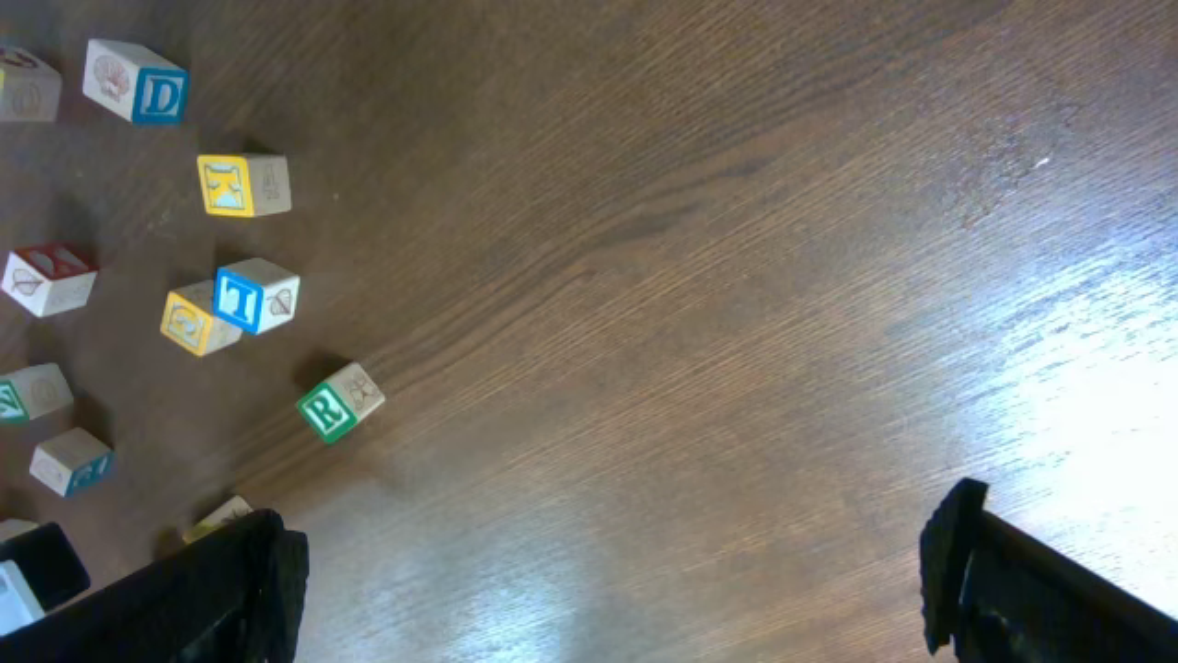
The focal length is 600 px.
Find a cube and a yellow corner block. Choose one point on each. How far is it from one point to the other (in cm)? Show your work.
Cube: pixel (345, 398), depth ≈ 33.9 cm
Yellow corner block: pixel (223, 168), depth ≈ 30.5 cm
Gap in the image plane ≈ 13.2 cm
Depth gap = 33.9 − 30.5 = 3.4 cm
Straight-line distance = √(gap in the image plane² + depth gap²) = √(13.2² + 3.4²) = 13.6 cm
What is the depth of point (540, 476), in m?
0.358
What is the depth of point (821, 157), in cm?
27.0
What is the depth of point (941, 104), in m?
0.252
